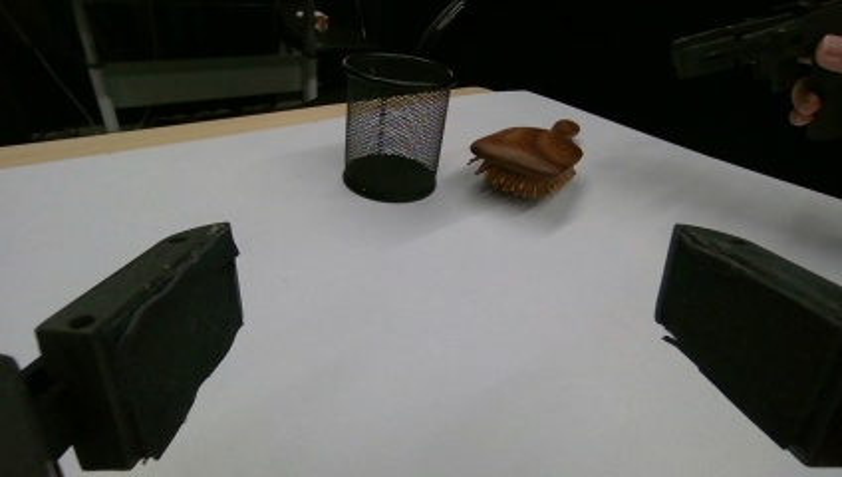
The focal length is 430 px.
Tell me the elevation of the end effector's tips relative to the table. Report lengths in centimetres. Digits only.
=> 11.4
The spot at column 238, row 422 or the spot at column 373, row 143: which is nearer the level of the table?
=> spot at column 238, row 422
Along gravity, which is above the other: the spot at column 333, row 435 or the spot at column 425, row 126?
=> spot at column 425, row 126
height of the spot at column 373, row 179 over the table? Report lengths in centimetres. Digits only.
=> 1.8
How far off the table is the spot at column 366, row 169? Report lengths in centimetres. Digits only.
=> 2.5
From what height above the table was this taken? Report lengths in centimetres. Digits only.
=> 17.7
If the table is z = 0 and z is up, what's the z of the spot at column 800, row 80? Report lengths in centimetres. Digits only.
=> 12.5
